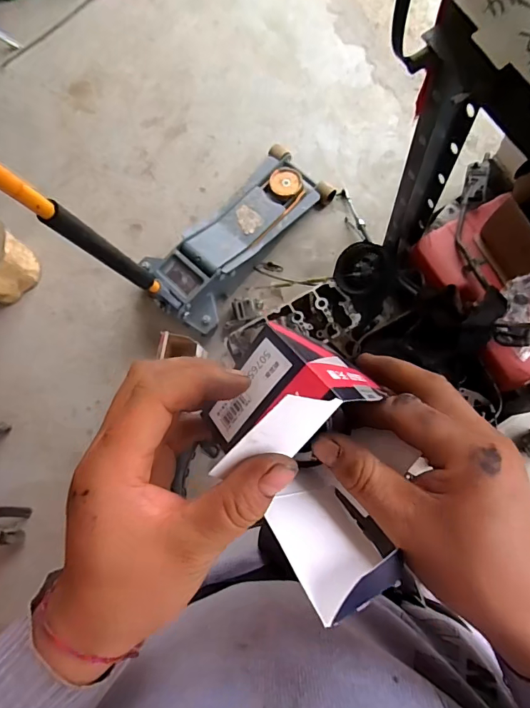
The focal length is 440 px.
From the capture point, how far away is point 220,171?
1608 millimetres

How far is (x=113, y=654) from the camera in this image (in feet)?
0.63

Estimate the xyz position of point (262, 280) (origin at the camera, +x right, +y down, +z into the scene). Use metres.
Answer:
(-0.009, -0.231, 1.449)

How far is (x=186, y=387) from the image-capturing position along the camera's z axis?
198mm

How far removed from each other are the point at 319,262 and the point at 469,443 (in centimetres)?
131.9

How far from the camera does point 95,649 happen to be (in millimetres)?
189

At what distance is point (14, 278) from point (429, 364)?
51.66 inches

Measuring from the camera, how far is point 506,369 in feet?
3.98

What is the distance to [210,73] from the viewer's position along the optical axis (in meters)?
1.69

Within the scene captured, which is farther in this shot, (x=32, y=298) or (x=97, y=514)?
(x=32, y=298)

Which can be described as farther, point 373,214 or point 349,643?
point 373,214

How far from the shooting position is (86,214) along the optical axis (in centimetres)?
160.4

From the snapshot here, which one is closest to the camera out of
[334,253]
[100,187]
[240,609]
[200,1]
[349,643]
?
[349,643]

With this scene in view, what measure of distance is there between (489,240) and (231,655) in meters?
1.28

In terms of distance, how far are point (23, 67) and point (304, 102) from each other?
3.426 feet

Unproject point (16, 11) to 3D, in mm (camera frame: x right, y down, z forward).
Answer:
(-922, -1258, 1772)

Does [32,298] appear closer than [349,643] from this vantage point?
No

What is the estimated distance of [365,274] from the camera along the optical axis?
1285 mm

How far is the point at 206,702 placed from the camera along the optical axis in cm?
21.5

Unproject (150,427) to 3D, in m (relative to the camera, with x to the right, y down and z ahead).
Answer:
(-0.050, 0.032, 0.191)

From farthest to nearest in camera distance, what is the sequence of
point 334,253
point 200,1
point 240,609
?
point 200,1, point 334,253, point 240,609

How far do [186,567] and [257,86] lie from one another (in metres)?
1.81

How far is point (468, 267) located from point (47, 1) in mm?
1824
